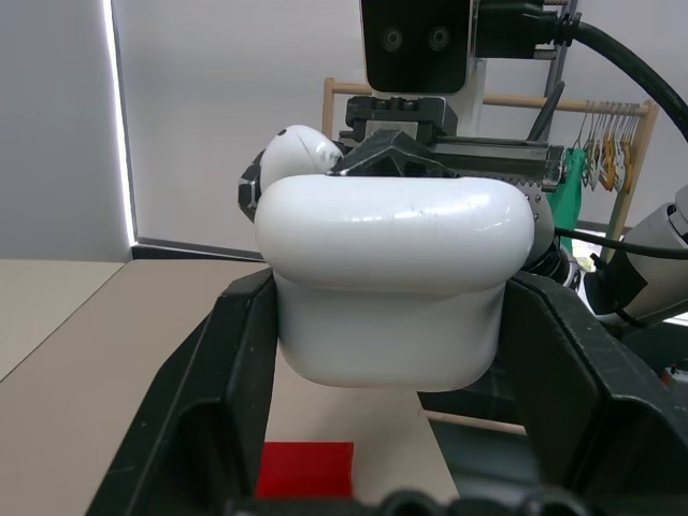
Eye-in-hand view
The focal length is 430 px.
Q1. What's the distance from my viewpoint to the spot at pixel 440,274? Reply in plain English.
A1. The spot at pixel 440,274 appears at a camera distance of 7.8 centimetres.

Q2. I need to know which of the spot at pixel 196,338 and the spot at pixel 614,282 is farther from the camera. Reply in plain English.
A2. As for the spot at pixel 196,338 and the spot at pixel 614,282, the farther away is the spot at pixel 614,282.

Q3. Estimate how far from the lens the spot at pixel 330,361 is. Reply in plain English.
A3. The distance from the camera to the spot at pixel 330,361 is 9.4 centimetres.

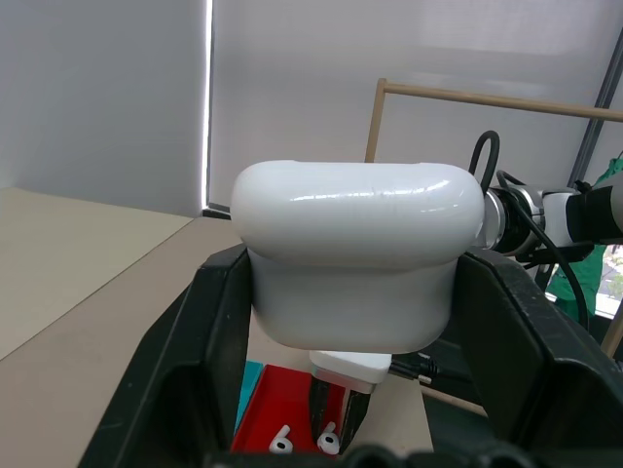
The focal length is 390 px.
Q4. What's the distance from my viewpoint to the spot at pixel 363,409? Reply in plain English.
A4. The spot at pixel 363,409 appears at a camera distance of 28.4 centimetres.

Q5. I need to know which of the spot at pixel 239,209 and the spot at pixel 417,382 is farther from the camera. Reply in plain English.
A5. As for the spot at pixel 239,209 and the spot at pixel 417,382, the farther away is the spot at pixel 417,382.

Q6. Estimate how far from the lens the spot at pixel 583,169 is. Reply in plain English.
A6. The distance from the camera to the spot at pixel 583,169 is 102.1 centimetres.

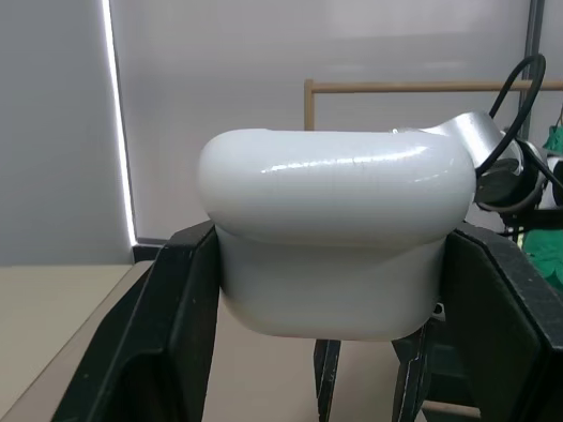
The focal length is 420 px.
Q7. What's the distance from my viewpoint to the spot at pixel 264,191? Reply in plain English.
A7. The spot at pixel 264,191 appears at a camera distance of 7.7 centimetres.

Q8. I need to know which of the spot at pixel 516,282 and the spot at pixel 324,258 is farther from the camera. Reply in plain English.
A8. As for the spot at pixel 516,282 and the spot at pixel 324,258, the farther away is the spot at pixel 324,258.

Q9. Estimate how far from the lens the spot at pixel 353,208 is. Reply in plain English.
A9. The distance from the camera to the spot at pixel 353,208 is 7.6 centimetres.

